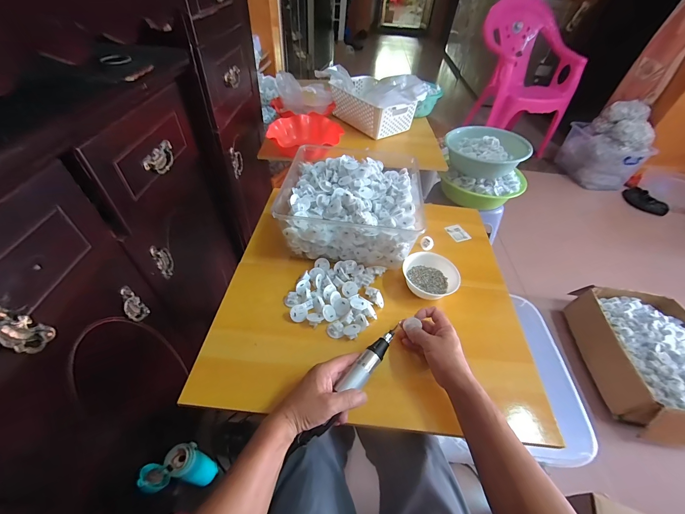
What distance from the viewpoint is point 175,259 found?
670 mm

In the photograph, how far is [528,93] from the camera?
1709 mm

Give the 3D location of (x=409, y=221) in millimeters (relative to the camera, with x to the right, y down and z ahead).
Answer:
(137, -73, 604)

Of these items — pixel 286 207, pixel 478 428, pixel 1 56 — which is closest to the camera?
pixel 1 56

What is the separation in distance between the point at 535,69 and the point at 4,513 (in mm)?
3030

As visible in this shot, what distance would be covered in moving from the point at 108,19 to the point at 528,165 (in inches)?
81.02

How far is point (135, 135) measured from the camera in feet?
1.570

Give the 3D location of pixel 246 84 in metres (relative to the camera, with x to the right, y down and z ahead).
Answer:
(-0.277, -0.496, 0.843)

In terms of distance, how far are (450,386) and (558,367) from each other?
585 millimetres

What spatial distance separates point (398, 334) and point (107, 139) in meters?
0.560

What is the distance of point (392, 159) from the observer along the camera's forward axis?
31.07 inches

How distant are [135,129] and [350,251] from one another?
43.1 centimetres

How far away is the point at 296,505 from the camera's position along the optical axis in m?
0.444

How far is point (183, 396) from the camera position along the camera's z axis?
458 mm

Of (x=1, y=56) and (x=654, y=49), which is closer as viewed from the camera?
(x=1, y=56)

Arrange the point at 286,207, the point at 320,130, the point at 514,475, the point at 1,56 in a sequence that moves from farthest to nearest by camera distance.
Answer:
the point at 320,130
the point at 286,207
the point at 514,475
the point at 1,56

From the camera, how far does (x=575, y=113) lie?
6.846 ft

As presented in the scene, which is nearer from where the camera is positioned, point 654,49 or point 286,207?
point 286,207

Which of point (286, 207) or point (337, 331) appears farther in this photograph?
point (286, 207)

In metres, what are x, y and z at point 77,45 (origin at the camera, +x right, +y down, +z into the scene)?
(-0.307, -0.244, 0.338)

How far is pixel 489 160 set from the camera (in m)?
1.023

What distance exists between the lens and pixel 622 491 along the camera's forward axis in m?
0.836

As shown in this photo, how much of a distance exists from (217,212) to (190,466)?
619 millimetres
